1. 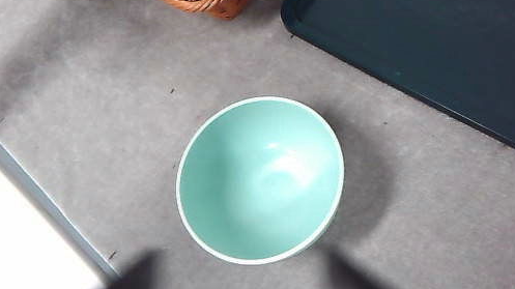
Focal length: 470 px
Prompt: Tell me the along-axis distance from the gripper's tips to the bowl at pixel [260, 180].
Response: 8.9 inches

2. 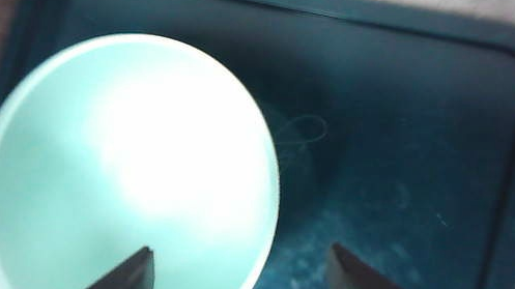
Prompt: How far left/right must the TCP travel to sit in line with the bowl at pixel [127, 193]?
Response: 2.1 inches left

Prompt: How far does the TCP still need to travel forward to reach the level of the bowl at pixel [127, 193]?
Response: 3.9 inches

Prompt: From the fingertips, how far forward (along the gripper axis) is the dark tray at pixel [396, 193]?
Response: 3.0 inches

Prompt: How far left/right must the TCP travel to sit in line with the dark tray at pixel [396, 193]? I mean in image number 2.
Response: 2.6 inches right

